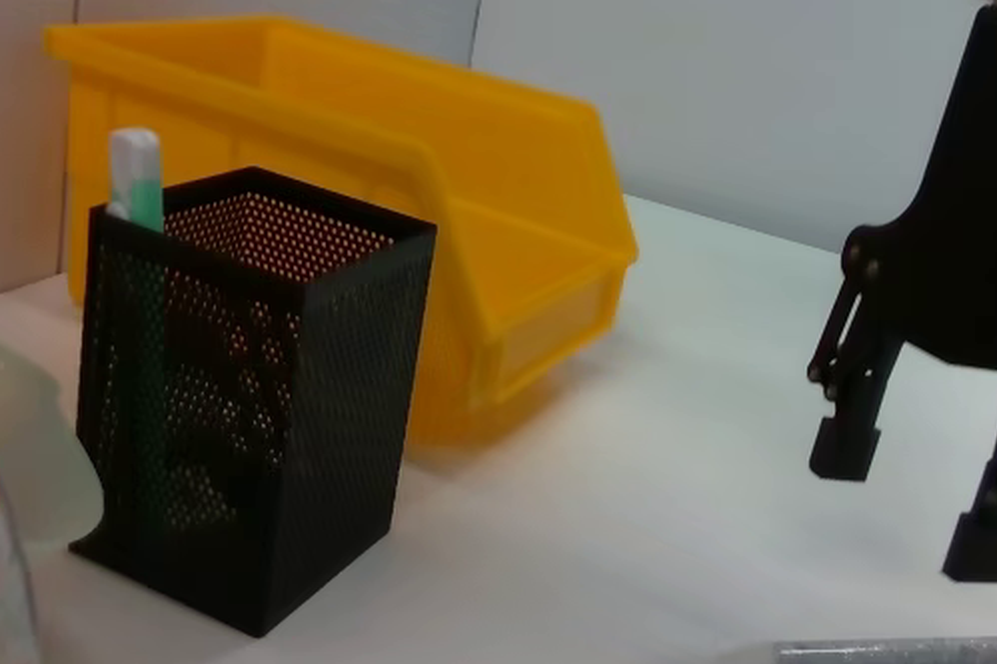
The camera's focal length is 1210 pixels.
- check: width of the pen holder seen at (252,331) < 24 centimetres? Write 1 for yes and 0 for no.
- 1
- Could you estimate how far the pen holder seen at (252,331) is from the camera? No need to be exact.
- 32 centimetres.
